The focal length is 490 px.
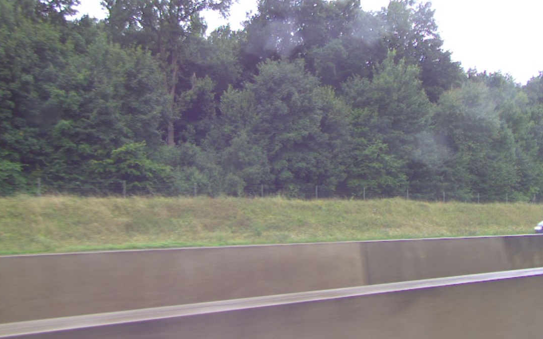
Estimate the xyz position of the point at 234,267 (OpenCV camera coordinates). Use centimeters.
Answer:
(-45, 112, 579)

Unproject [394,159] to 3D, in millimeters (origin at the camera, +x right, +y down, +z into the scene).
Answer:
(12872, -1038, 53164)

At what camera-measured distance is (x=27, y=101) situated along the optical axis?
33858 millimetres

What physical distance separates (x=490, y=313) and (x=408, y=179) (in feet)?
177

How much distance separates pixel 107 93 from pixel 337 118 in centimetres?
2345

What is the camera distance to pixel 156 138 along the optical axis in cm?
4015

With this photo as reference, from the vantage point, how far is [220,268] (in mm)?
5669

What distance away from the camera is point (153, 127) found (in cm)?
3993

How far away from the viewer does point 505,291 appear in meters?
3.82

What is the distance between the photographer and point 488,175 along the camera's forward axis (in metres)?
64.4

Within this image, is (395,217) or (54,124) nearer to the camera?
(54,124)

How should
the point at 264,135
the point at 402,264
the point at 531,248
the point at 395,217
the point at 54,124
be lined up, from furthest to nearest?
the point at 264,135 → the point at 395,217 → the point at 54,124 → the point at 531,248 → the point at 402,264

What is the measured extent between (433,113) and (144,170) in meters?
40.7

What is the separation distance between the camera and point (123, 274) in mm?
4995

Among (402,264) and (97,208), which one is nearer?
(402,264)

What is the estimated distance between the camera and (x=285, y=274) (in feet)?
20.4

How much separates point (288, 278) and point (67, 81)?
113ft

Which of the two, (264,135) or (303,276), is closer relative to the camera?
(303,276)

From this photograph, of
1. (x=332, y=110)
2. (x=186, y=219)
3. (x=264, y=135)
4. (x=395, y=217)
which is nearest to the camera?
(x=186, y=219)

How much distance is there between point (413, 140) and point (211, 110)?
927 inches

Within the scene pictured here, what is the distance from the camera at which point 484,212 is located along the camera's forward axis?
149 feet

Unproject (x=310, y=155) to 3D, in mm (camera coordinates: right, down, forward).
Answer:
(3795, -1273, 48691)

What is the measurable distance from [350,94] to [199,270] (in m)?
53.5
